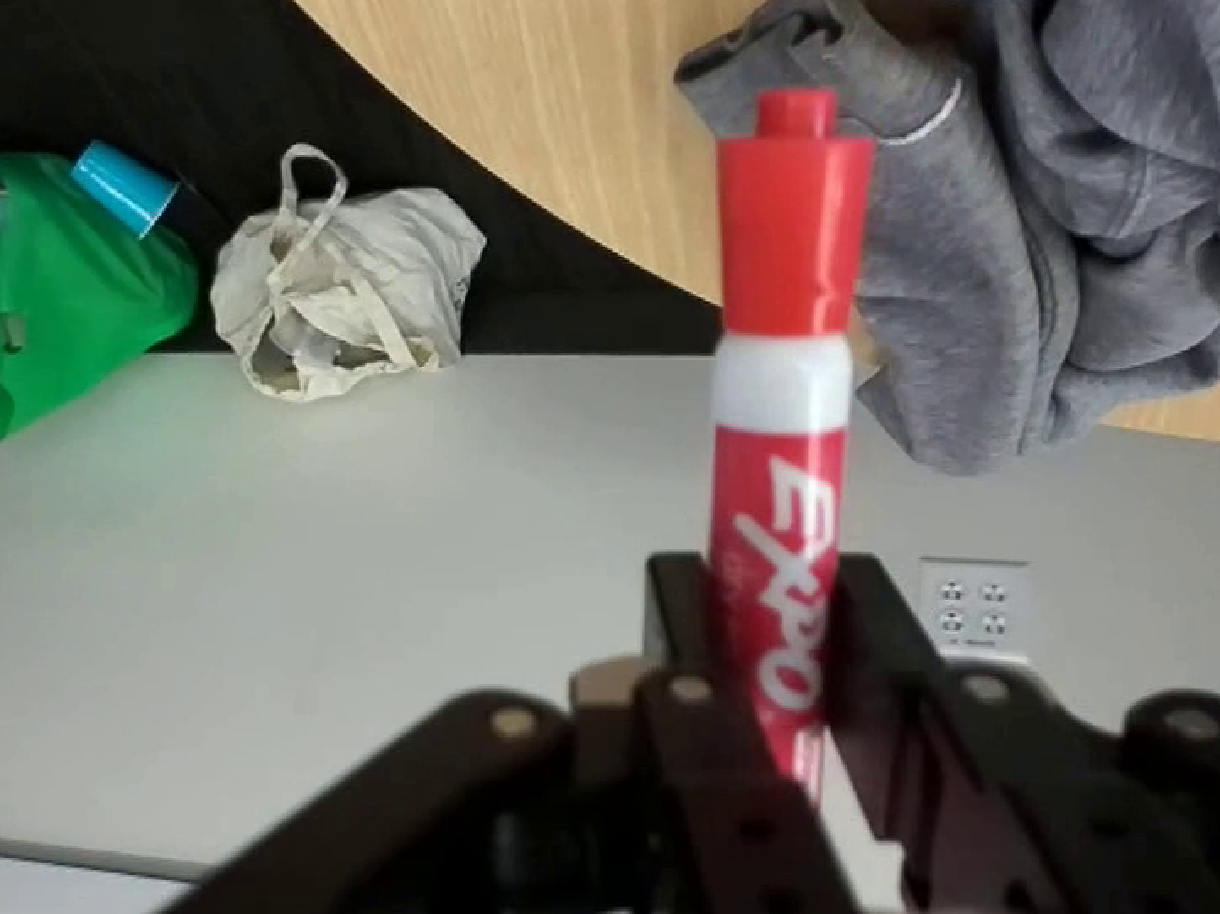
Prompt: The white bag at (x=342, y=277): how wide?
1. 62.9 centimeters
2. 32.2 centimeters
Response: 2

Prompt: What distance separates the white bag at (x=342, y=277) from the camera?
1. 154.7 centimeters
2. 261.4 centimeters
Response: 1

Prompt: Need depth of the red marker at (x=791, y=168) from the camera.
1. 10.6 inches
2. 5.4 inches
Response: 2

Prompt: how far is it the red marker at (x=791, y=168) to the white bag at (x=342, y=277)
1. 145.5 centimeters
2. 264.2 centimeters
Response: 1

